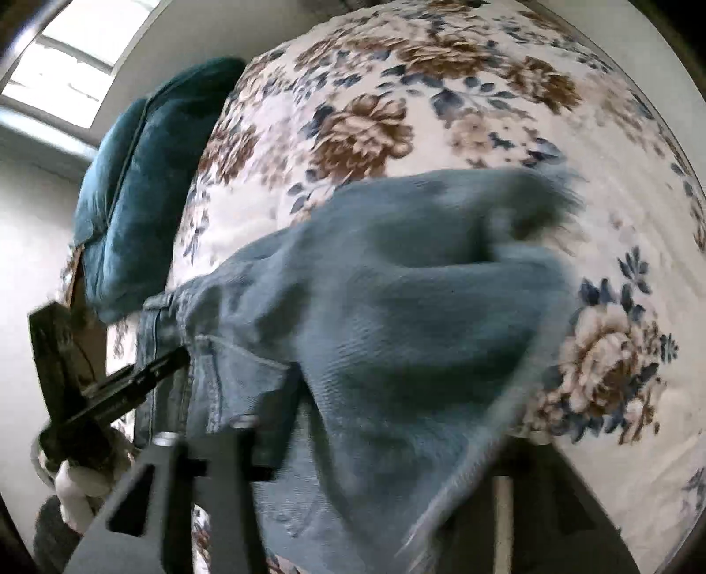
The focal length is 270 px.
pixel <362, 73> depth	0.26m
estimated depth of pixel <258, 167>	0.32m
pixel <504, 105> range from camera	0.18m
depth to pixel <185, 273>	0.37m
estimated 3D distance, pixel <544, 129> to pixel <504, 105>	0.05m
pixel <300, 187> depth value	0.28m
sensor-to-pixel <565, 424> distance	0.13m
